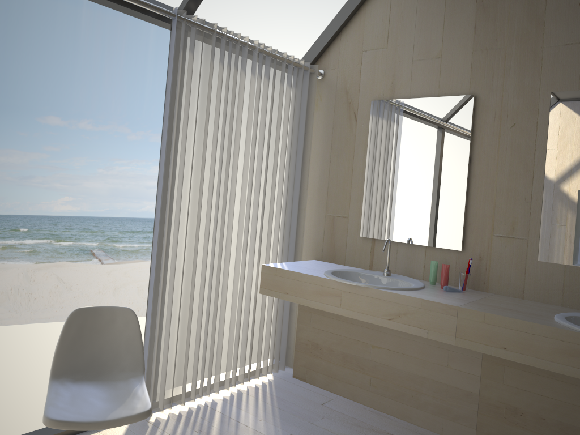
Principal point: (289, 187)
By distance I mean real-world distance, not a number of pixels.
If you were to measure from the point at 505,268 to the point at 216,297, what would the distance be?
5.17 ft

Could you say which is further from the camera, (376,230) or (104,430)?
(376,230)

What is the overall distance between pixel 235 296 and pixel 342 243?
800mm

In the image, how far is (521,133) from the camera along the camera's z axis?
2632mm

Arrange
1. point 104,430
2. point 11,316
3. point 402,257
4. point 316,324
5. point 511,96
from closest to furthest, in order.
point 104,430 → point 511,96 → point 402,257 → point 316,324 → point 11,316

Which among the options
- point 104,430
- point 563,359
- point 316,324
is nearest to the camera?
point 563,359

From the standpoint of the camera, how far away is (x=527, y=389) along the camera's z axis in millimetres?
2419

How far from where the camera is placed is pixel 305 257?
11.4 ft

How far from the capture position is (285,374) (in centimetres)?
338

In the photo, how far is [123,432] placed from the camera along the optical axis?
242 centimetres

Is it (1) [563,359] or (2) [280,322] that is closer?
(1) [563,359]

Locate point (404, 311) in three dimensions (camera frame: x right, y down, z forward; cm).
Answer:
(55, 60, 242)

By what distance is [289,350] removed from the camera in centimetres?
340

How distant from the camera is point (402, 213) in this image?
3.01 metres

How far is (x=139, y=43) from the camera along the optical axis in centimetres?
1266

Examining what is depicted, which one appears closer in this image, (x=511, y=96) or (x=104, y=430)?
(x=104, y=430)

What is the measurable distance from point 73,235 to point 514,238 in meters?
11.4

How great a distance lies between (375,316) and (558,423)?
95 centimetres

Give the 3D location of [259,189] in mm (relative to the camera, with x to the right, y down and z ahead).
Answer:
(-185, 12, 3060)

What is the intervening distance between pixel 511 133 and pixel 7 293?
38.6ft

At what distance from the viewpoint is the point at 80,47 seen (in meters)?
11.9

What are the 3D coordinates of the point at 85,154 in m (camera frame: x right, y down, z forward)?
(-4.93, -0.80, 12.10)

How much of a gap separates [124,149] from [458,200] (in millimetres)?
11063
